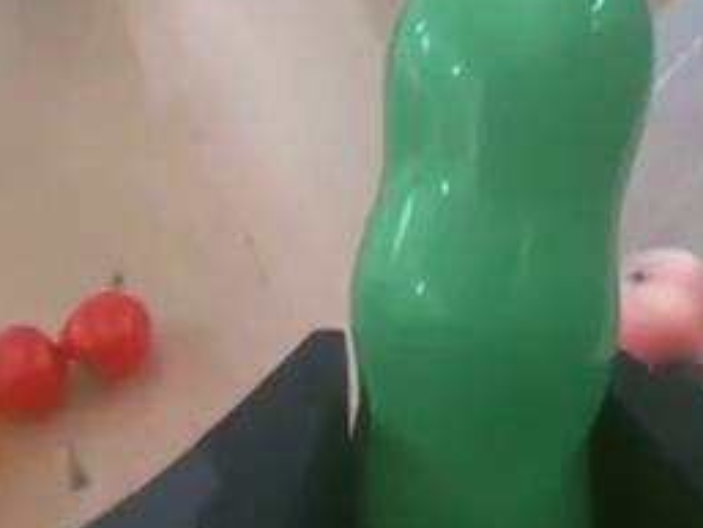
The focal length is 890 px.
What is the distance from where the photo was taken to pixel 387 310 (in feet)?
0.289

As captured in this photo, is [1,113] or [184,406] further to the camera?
[1,113]

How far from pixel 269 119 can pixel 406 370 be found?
0.856ft

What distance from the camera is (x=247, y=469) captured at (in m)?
0.070

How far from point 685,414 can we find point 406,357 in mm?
27

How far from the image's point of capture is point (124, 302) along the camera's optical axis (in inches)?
10.34

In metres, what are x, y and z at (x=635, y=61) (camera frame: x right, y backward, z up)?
(0.027, -0.084, 0.020)

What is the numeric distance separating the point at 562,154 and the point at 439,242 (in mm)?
14

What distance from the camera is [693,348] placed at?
0.728ft

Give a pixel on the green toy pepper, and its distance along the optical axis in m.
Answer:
(496,272), 0.083 m

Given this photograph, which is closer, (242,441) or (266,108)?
(242,441)

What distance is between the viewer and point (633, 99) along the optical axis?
85mm

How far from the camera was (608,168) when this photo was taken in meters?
0.085

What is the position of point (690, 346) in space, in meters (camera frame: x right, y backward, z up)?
(0.086, -0.221, -0.021)

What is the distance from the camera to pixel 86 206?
32.1 centimetres

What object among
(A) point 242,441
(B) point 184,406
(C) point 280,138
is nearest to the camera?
(A) point 242,441

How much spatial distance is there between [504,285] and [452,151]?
1.4 cm

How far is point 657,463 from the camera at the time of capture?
77 millimetres
